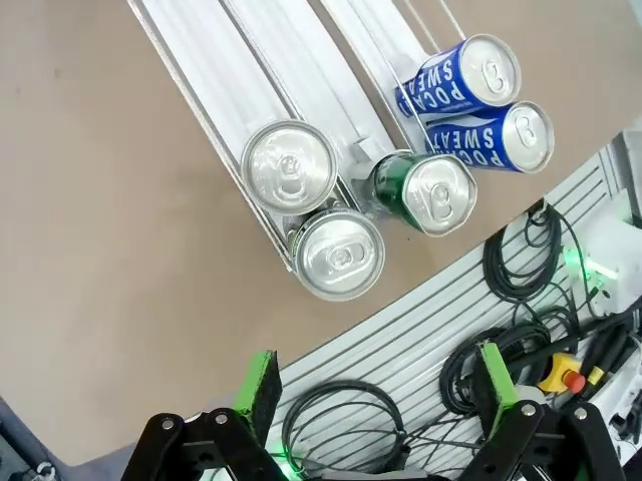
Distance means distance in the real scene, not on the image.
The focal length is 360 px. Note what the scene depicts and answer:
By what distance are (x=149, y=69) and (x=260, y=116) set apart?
0.12m

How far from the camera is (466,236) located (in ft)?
1.26

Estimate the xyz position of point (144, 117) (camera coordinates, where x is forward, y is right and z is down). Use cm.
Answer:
(30.3, -17.5, -13.5)

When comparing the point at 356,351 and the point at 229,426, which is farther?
the point at 356,351

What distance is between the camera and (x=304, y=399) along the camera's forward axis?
558 mm

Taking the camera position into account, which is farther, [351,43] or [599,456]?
[351,43]

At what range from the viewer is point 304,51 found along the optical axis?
0.30 meters

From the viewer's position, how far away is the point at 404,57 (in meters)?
0.32

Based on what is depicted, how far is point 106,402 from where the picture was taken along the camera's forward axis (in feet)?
1.22

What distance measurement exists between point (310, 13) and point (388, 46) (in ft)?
0.27

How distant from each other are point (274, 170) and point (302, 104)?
156 millimetres

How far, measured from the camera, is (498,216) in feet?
1.26

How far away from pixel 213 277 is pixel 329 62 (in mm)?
239

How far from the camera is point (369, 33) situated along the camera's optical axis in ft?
1.01

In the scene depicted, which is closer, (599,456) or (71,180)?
(599,456)

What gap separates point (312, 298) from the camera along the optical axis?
375 millimetres

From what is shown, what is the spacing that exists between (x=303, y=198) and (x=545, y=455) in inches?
6.53

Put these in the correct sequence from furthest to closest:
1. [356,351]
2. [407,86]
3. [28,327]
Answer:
[356,351]
[28,327]
[407,86]

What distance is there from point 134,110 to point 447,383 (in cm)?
61.5

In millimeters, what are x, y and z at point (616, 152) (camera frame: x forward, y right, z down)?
(561, 605, -218)

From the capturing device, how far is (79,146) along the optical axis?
297 mm

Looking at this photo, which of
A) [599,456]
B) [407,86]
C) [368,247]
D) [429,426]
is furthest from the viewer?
[429,426]

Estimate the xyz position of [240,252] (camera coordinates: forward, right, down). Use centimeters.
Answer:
(35.1, -8.5, -0.5)
